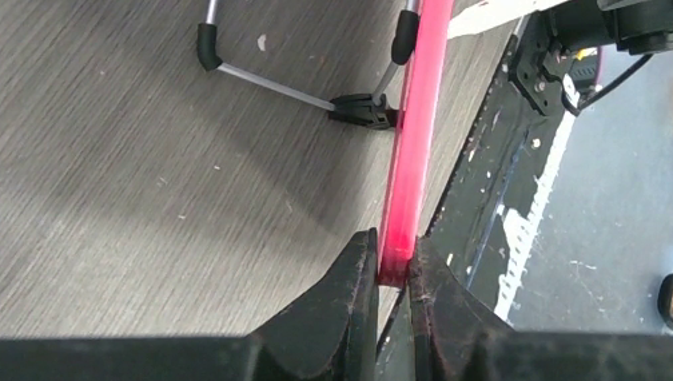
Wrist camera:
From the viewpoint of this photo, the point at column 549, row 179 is 560 millimeters away.
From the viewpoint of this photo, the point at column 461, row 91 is 480 millimeters away.
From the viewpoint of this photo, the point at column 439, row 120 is 464 millimeters away.
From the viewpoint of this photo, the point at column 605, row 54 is 640 millimeters away.
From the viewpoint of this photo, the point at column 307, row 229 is 383 millimeters away.
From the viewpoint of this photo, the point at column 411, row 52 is 128 millimeters away.
